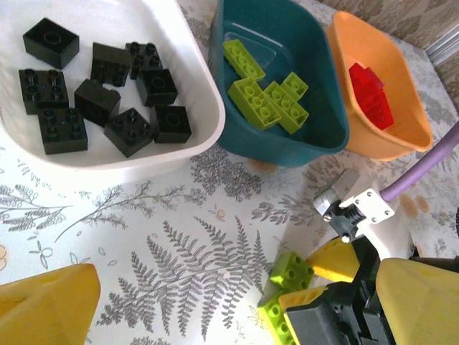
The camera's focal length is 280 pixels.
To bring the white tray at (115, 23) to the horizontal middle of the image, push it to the right.
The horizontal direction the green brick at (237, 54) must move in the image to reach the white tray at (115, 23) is left.
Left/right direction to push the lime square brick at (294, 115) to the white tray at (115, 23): left.
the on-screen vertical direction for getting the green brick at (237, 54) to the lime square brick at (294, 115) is down
